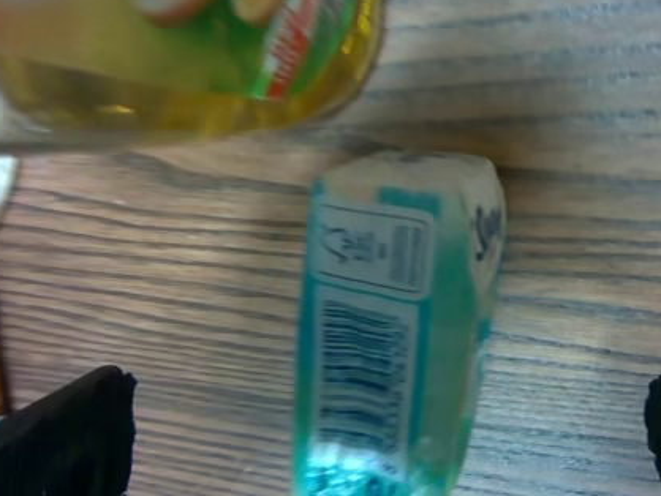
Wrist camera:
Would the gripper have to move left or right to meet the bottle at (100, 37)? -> Left.
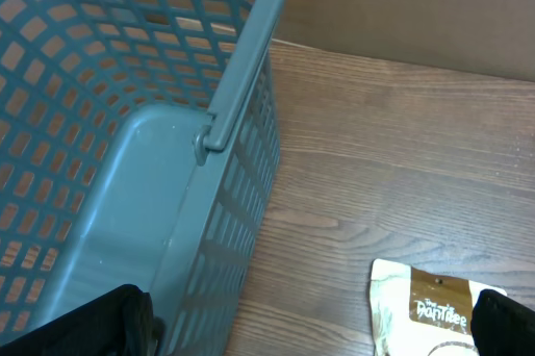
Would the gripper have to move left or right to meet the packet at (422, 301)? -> Right.
